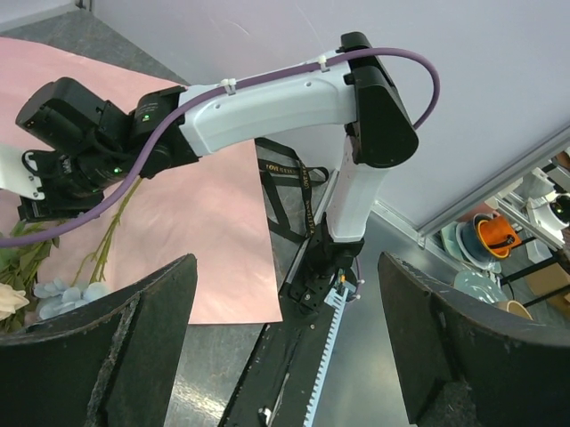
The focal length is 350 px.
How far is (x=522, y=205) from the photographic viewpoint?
134.4 centimetres

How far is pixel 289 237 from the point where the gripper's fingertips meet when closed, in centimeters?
57.0

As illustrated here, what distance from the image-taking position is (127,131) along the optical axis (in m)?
0.377

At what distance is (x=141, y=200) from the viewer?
1.958 feet

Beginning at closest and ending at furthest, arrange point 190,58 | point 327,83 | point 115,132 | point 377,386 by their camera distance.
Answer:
point 327,83
point 115,132
point 377,386
point 190,58

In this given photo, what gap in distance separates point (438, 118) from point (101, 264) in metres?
0.695

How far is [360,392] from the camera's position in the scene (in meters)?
0.606

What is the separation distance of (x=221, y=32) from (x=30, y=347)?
84.6 centimetres

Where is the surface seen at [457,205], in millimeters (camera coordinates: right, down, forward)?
(414, -23, 857)

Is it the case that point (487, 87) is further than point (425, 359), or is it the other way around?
point (487, 87)

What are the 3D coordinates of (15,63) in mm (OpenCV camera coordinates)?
(-498, -276, 625)

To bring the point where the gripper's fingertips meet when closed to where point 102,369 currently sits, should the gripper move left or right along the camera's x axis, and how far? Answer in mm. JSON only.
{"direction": "left", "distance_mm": 39}

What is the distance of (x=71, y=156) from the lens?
365 mm

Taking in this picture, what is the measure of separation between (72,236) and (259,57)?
21.13 inches

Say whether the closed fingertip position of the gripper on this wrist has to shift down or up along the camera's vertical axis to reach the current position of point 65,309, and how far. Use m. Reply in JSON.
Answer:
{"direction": "down", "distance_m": 0.092}

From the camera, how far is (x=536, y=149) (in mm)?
712

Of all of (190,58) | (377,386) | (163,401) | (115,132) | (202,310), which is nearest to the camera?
(163,401)

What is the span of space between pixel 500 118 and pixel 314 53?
403mm

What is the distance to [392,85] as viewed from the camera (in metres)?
0.389

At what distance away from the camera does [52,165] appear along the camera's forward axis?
1.297 feet

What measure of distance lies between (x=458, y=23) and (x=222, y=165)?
51.5 centimetres

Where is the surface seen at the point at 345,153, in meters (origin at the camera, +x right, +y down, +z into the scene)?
(0.074, -0.083, 0.469)

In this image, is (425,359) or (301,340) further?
(301,340)

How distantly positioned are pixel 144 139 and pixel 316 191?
0.534 meters

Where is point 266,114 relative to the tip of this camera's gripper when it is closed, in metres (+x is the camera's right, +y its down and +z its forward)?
(-0.022, -0.121, 0.202)

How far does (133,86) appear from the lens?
0.732 meters
